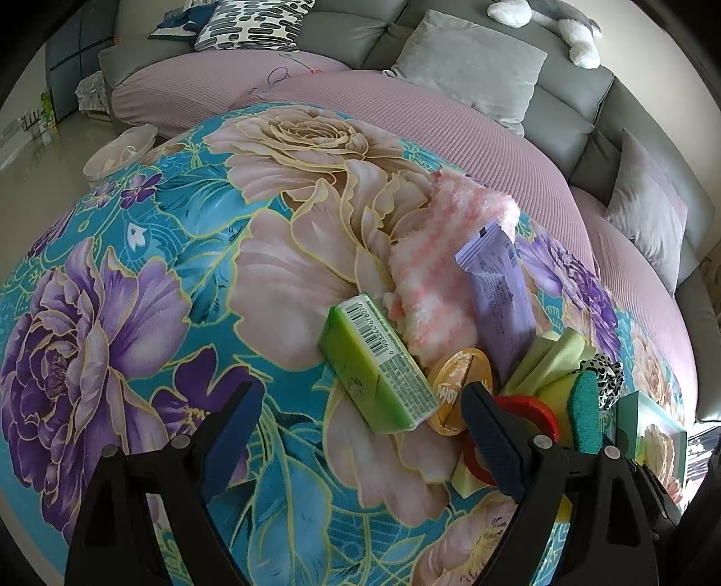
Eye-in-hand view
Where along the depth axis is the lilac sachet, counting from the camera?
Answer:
It's 147 mm away.
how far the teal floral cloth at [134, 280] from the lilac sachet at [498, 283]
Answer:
Best guess: 234 mm.
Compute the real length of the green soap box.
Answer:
Roughly 63 mm.
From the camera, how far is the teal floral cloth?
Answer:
Roughly 142 mm.
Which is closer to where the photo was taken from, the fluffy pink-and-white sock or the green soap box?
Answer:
Going with the green soap box.
